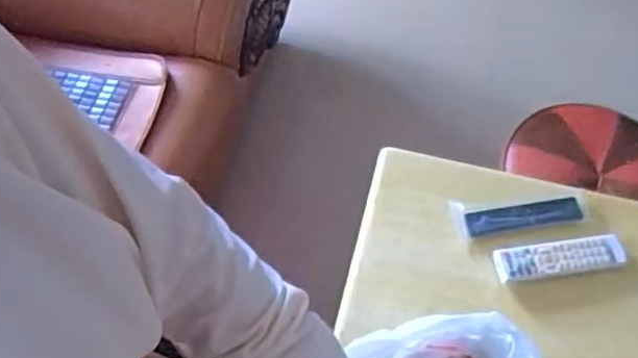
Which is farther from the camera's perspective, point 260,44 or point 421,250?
point 260,44

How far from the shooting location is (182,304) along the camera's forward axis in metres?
0.408

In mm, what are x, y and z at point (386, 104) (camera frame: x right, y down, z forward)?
(200, -223, 1986)

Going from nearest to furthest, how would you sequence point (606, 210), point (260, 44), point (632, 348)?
point (632, 348)
point (606, 210)
point (260, 44)

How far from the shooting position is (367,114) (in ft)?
6.566

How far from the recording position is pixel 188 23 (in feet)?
4.458

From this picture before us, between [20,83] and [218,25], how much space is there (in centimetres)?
109.8

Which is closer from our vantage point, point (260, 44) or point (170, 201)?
point (170, 201)

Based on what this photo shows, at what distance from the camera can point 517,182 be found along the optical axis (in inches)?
40.93

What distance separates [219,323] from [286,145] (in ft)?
5.338

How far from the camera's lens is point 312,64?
79.21 inches

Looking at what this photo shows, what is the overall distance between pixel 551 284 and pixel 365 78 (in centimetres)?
118.6

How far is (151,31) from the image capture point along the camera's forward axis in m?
1.406

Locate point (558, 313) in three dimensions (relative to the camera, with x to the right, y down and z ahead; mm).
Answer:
(332, 188, 926)

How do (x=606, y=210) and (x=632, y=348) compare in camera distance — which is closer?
(x=632, y=348)

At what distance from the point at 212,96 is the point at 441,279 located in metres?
0.640

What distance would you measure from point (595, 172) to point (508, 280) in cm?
46.5

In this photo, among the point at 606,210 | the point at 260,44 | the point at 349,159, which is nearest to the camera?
the point at 606,210

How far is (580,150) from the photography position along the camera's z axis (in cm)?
130.6

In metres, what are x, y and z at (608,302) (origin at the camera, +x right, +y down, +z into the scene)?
(0.404, 0.174, 0.935)

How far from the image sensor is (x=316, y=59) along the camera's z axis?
2.015 metres

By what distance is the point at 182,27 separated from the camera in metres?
1.371

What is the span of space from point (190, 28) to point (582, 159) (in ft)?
2.718
